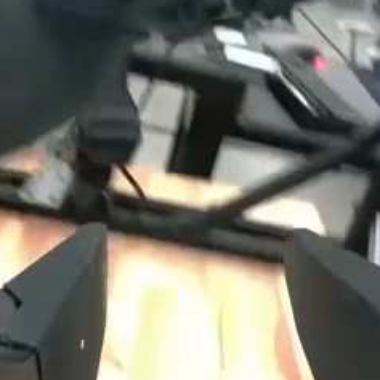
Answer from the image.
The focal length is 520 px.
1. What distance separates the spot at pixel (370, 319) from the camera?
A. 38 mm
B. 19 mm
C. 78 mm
C. 78 mm
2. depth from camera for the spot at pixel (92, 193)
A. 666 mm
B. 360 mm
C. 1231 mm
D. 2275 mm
A. 666 mm
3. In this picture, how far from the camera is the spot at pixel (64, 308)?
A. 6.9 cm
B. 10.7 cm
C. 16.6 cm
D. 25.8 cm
A. 6.9 cm
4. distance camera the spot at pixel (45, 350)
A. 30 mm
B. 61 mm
B. 61 mm
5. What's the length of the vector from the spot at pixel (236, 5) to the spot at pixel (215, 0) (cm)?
1.1 cm
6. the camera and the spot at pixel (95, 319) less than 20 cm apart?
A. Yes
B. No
A. Yes
